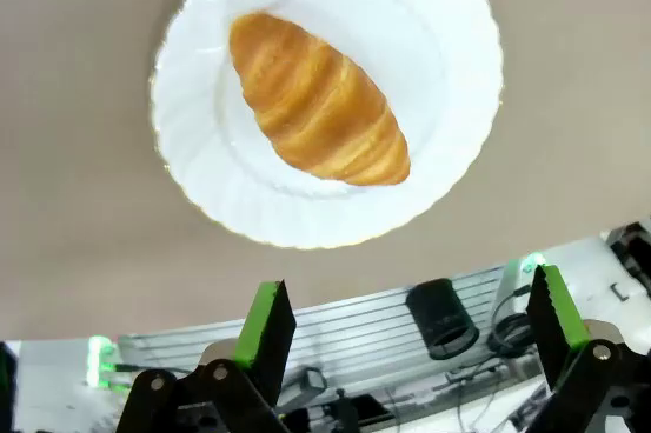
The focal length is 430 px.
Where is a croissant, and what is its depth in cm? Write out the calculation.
Pixel: (325, 118)
Endpoints: (266, 136), (362, 71)
Apparent size = √((362 − 266)² + (136 − 71)²) = 116 px
Physical size ≈ 6.3 cm
Distance = focal length × physical size ÷ apparent size = 430 × 6.3 ÷ 116 = 23.4 cm
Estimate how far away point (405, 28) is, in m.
0.24
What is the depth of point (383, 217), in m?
0.32
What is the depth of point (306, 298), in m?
0.37
